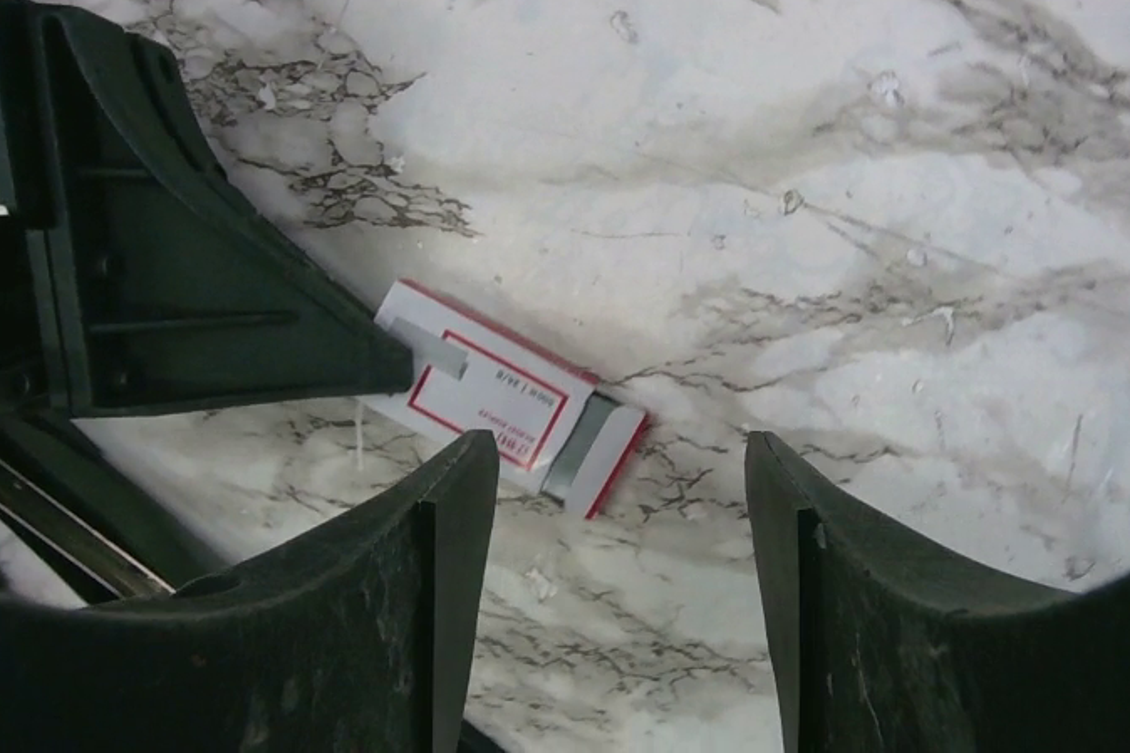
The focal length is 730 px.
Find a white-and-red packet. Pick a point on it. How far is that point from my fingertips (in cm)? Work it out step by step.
Where the fingertips would meet: at (624, 447), depth ≈ 14.9 cm
White-and-red packet: at (495, 384), depth ≈ 22.2 cm
Ahead = object depth − fingertip depth = 22.2 − 14.9 = 7.3 cm
Right of the fingertips ≈ -4.2 cm
Down from the fingertips ≈ -1.0 cm
Distance = √(ahead² + right² + down²) = √(7.3² + (-4.2)² + (-1.0)²) = 8.5 cm
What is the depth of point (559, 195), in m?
0.237
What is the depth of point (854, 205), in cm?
22.3
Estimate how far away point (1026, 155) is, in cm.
21.6
